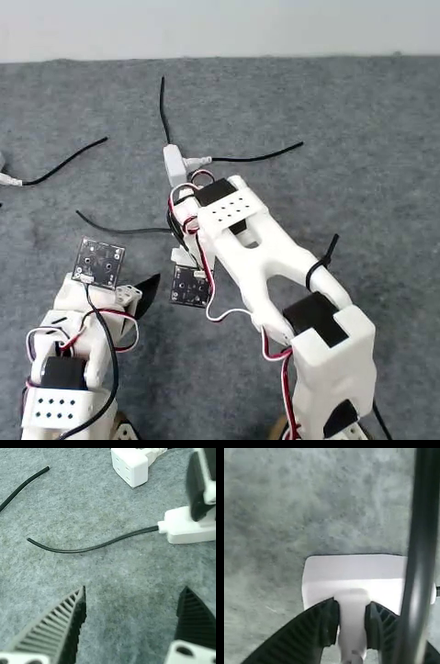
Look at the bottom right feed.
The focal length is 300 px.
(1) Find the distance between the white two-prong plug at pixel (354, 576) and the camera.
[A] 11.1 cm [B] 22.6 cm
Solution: A
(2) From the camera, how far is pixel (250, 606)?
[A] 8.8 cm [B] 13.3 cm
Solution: B
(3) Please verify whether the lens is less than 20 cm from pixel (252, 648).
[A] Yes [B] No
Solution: A
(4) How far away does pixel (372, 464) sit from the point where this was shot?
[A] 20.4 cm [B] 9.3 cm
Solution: B
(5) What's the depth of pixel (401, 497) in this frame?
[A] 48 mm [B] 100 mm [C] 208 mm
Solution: B
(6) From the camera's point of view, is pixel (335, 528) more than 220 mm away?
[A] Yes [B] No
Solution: B
